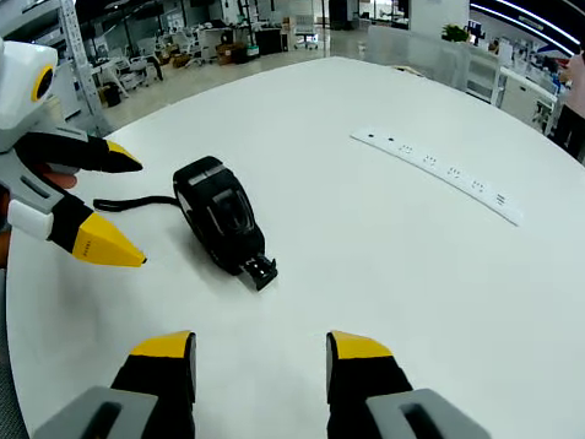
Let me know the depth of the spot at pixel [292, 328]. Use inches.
The spot at pixel [292, 328] sits about 7.6 inches away.
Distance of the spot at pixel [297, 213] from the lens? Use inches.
11.1 inches, roughly.
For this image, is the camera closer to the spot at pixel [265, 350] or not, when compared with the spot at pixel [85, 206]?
No
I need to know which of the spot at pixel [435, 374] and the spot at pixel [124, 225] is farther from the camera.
The spot at pixel [124, 225], by depth.
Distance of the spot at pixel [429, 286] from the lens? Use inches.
The spot at pixel [429, 286] sits about 8.5 inches away.
